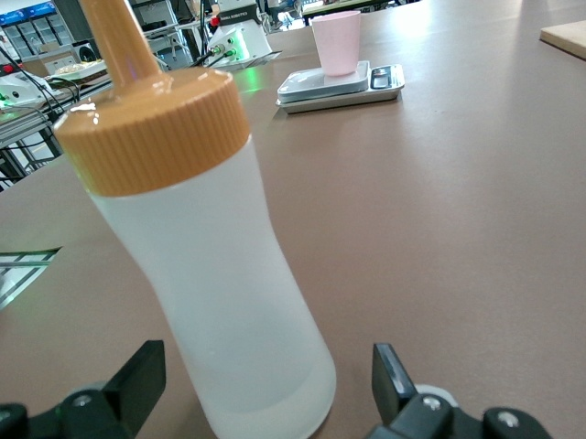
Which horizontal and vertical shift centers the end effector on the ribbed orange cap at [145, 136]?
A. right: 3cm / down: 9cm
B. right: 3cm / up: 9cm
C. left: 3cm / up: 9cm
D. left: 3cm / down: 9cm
C
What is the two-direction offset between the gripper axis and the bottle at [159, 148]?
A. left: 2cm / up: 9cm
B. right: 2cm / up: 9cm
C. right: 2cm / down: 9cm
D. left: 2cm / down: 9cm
A
